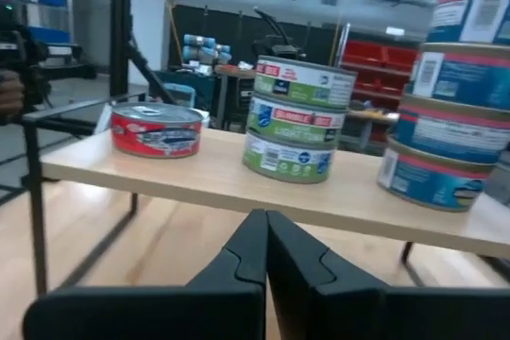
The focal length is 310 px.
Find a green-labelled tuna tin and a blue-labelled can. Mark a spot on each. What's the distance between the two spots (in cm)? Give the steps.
Green-labelled tuna tin: at (309, 84), depth ≈ 22.9 cm
Blue-labelled can: at (439, 182), depth ≈ 24.0 cm
Gap in the image plane ≈ 12.9 cm
Depth gap = 24.0 - 22.9 = 1.1 cm
Straight-line distance = sqrt(gap in the image plane^2 + depth gap^2) = sqrt(12.9^2 + 1.1^2) = 12.9 cm
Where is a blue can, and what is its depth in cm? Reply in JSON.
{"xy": [484, 22], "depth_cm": 20.7}
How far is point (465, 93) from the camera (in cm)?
21.8
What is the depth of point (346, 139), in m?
3.838
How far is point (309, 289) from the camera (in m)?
0.061
